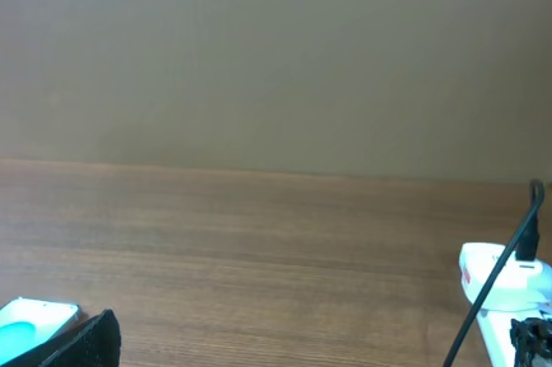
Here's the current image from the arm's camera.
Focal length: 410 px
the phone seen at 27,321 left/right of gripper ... left
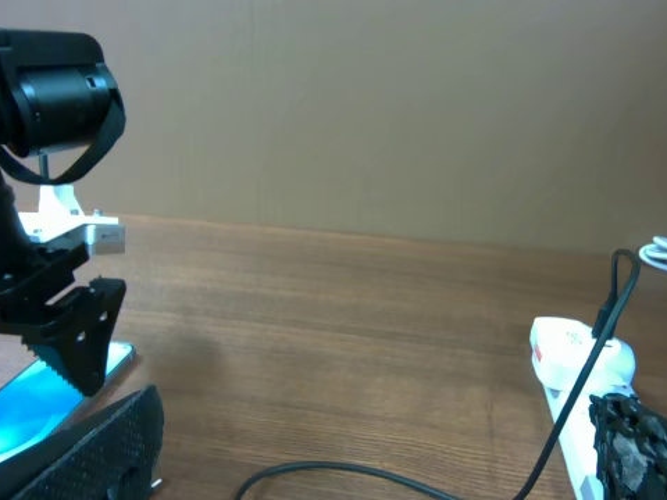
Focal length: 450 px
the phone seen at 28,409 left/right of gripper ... left
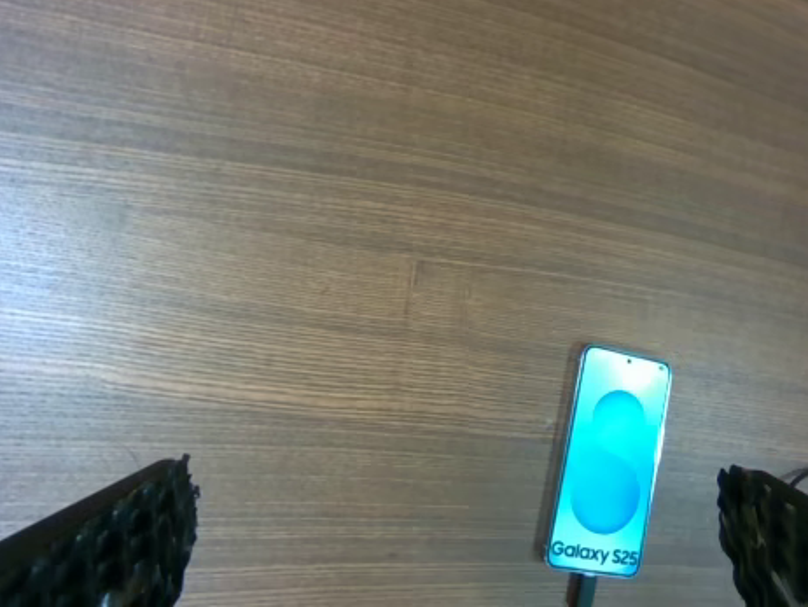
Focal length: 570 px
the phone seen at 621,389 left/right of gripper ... right
